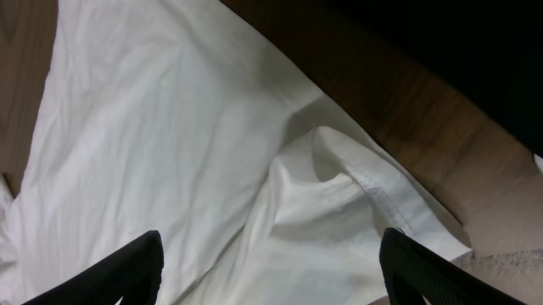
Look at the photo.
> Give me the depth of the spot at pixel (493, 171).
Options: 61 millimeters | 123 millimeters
123 millimeters
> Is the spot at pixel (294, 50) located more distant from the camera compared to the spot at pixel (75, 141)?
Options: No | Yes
No
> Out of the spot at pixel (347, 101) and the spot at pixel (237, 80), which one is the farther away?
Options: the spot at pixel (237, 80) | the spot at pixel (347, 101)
the spot at pixel (237, 80)
